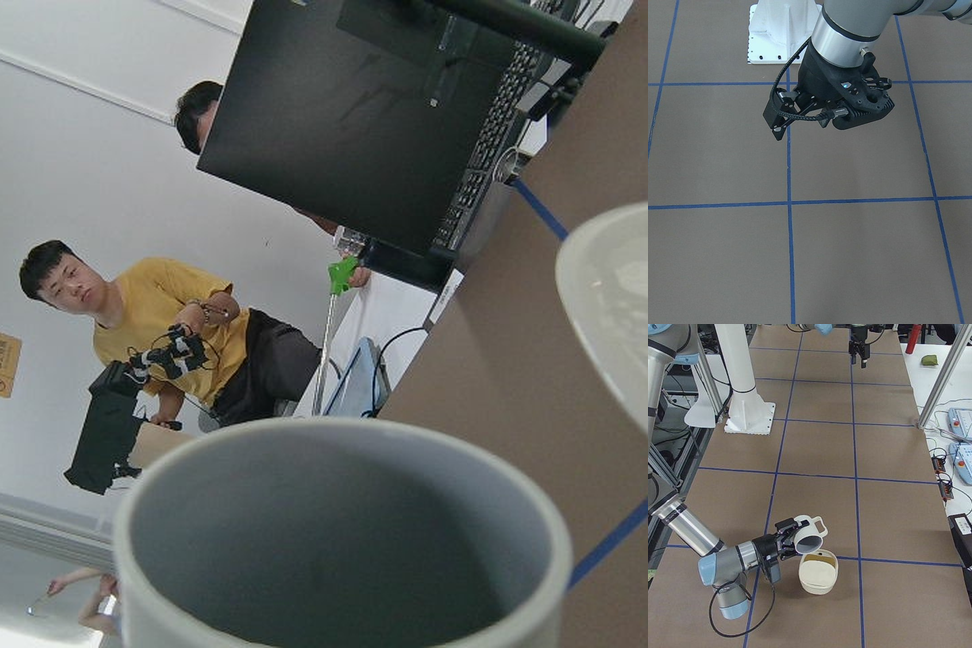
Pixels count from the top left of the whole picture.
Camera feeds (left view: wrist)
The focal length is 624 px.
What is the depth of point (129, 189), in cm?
271.5
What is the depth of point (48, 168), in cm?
267.4
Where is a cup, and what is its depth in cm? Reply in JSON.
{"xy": [340, 540], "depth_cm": 15.6}
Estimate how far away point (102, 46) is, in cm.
243.1
